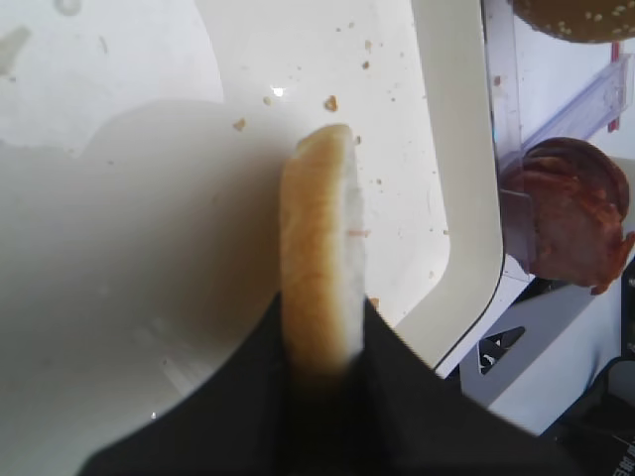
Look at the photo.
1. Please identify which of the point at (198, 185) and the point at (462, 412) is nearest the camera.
point at (462, 412)
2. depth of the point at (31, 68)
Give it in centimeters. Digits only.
11.2
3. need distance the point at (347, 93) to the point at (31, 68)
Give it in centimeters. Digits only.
9.9
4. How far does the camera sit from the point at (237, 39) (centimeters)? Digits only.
14.3
